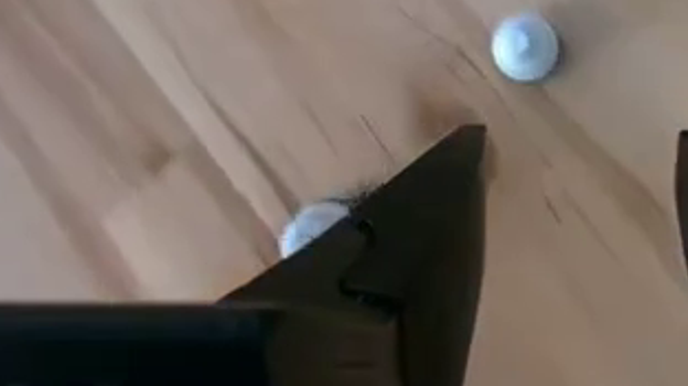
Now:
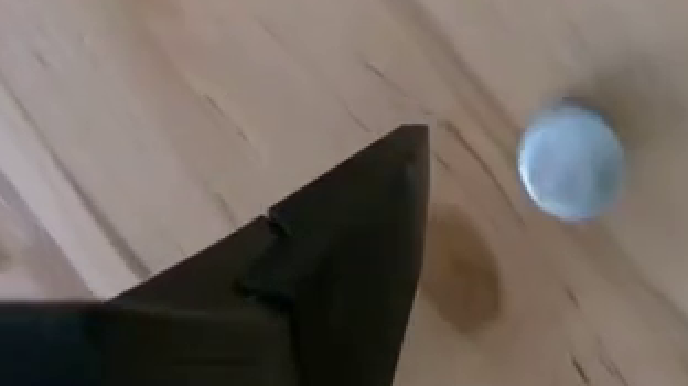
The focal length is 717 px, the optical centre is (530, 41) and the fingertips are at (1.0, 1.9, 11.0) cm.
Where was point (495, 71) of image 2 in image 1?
[484, 9]
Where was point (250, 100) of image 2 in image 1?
[325, 40]
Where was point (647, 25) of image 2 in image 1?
out of view
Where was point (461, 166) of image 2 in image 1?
[467, 76]
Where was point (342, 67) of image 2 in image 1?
[385, 14]
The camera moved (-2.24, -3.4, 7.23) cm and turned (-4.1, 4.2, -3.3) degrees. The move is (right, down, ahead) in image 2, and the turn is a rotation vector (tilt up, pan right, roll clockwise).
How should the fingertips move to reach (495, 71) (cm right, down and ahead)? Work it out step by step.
Match in image 1: (484, 9)
Lens distortion: small
Without the rotation = (484, 9) rotated by (4.1, -4.2, 3.3) degrees = (434, -47)
Parallax in y = -47 − 71 = -118 px
Pixels from centre = -47 − 41 = -88 px
Depth = (focal length × move down − pixels from centre × move ahead) ÷ parallax = (717 × (-3.4) − (-88) × 7.23) ÷ (-118) = (-2437.8 − (-636.24)) ÷ (-118) = -1801.56 ÷ (-118) = 15.3 cm
Right of the camera = (x − centre x) × depth ÷ focal length = (495 − 530) × 15.3 ÷ 717 = -0.7 cm
Down from the camera = (y − centre y) × depth ÷ focal length = (71 − 41) × 15.3 ÷ 717 = 0.6 cm
From the fingertips = (right, down, depth) − fingertips = (-0.7, 0.6, 15.3) − (1.0, 1.9, 11.0) = (-1.7, -1.3, 4.3) cm
Between the fingers? no
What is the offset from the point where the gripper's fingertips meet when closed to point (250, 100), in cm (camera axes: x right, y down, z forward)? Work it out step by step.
Match in image 1: (325, 40)
Lens distortion: small
Without the rotation = (325, 40) rotated by (4.1, -4.2, 3.3) degrees = (268, -26)
Parallax in y = -26 − 100 = -126 px
Pixels from centre = -26 − 41 = -67 px
Depth = (focal length × move down − pixels from centre × move ahead) ÷ parallax = (717 × (-3.4) − (-67) × 7.23) ÷ (-126) = (-2437.8 − (-484.41)) ÷ (-126) = -1953.39 ÷ (-126) = 15.5 cm
Right of the camera = (x − centre x) × depth ÷ focal length = (250 − 530) × 15.5 ÷ 717 = -6.1 cm
Down from the camera = (y − centre y) × depth ÷ focal length = (100 − 41) × 15.5 ÷ 717 = 1.3 cm
From the fingertips = (right, down, depth) − fingertips = (-6.1, 1.3, 15.5) − (1.0, 1.9, 11.0) = (-7.1, -0.6, 4.5) cm
Between the fingers? no
